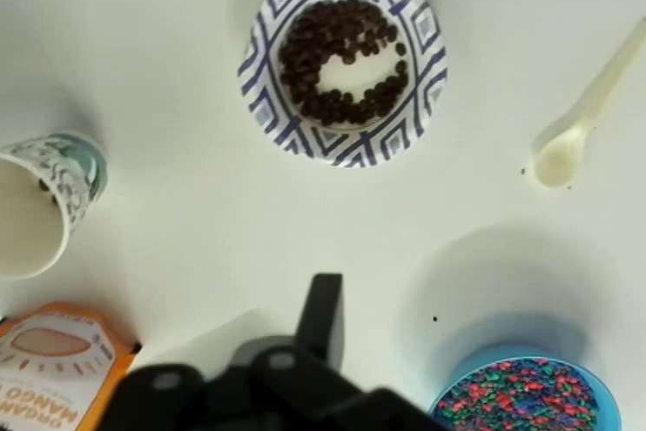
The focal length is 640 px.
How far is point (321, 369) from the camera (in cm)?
11.3
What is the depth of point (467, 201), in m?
0.538
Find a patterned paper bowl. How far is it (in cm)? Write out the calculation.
Location: (356, 145)
Opposite edges: (252, 30), (440, 93)
Apparent size = √((440 − 252)² + (93 − 30)²) = 198 px
Physical size ≈ 14.1 cm
Depth = focal length × physical size ÷ apparent size = 640 × 14.1 ÷ 198 = 45.6 cm
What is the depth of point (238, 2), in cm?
47.3
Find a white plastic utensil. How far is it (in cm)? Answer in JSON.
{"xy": [561, 154], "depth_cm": 52.2}
